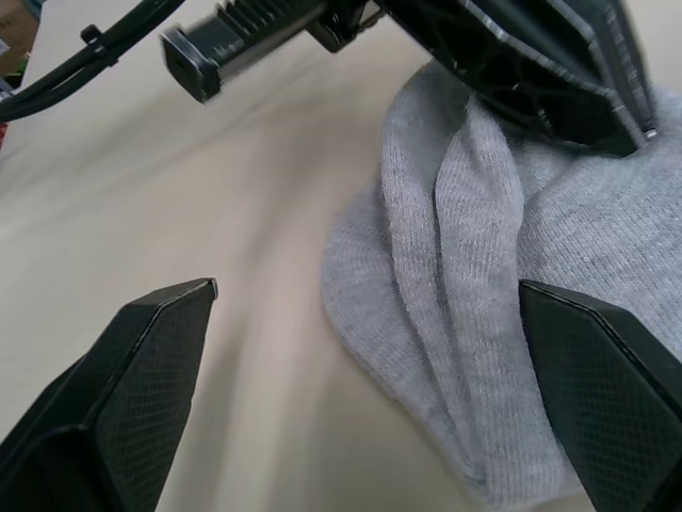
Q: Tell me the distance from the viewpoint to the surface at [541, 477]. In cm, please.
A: approx. 8.0 cm
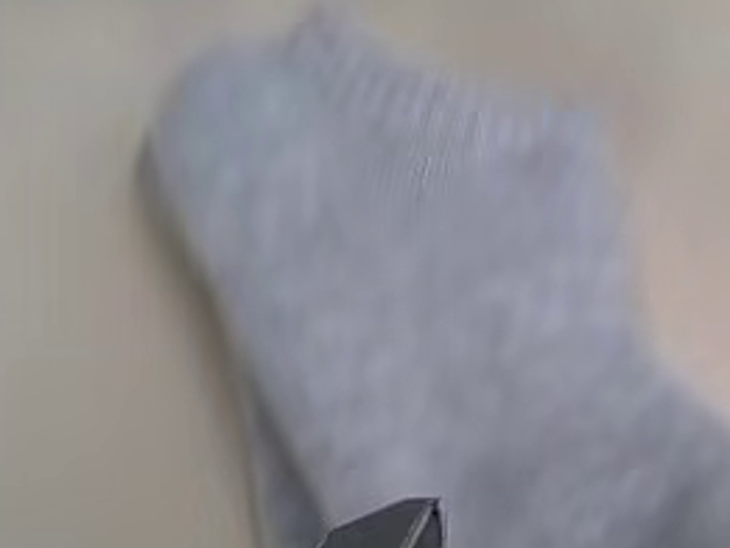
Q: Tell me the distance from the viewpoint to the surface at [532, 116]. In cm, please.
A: approx. 25.3 cm
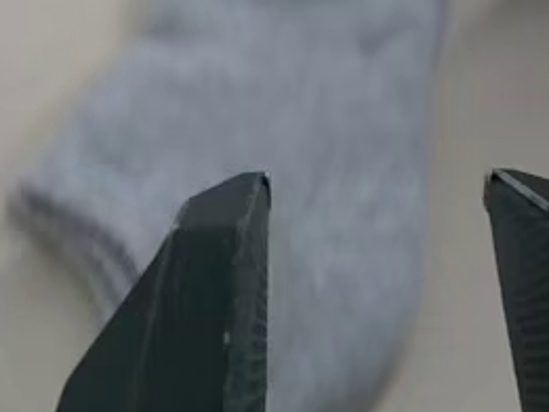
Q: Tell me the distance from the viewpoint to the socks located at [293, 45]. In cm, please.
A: approx. 23.4 cm
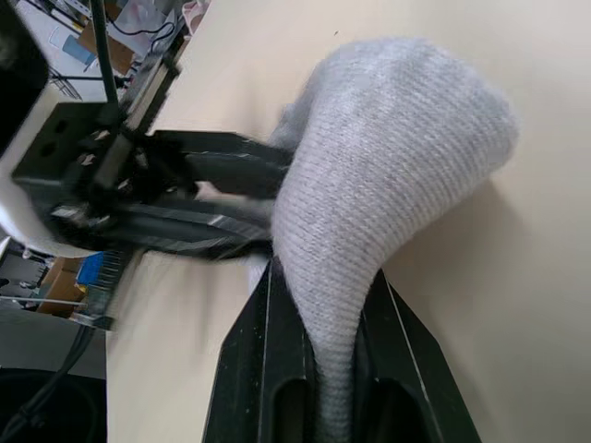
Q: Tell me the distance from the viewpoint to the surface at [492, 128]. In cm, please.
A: approx. 6.3 cm
